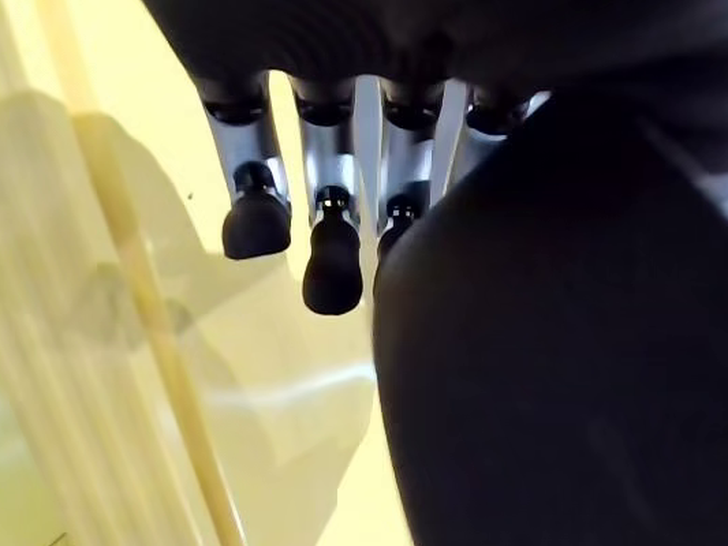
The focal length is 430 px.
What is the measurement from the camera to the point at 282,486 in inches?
7.09

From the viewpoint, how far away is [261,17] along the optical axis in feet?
0.23

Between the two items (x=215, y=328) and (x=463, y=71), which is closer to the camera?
(x=463, y=71)

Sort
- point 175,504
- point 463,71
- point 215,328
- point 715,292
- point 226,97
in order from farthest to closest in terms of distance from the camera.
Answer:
1. point 215,328
2. point 175,504
3. point 226,97
4. point 463,71
5. point 715,292

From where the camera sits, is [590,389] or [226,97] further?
[226,97]

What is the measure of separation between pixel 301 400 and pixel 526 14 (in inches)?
7.32

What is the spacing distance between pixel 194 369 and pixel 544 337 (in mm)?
121

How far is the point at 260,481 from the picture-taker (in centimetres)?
16.5

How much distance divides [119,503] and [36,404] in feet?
0.12

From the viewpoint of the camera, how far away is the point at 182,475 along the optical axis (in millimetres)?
126

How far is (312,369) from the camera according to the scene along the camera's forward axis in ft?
0.72

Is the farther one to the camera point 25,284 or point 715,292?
point 25,284

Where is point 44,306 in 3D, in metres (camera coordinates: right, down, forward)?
(-0.087, 0.009, 0.116)

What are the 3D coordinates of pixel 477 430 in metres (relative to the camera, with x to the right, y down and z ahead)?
(0.016, 0.023, 0.059)

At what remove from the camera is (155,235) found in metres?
0.14

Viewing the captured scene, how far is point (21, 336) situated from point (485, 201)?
0.13m

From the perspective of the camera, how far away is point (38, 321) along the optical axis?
0.12 metres

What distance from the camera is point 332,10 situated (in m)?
0.07

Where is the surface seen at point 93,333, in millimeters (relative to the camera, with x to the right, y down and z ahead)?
(-75, 17, 118)

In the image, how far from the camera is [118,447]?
0.12 metres

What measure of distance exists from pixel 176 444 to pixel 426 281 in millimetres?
103

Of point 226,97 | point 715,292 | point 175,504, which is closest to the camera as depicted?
point 715,292
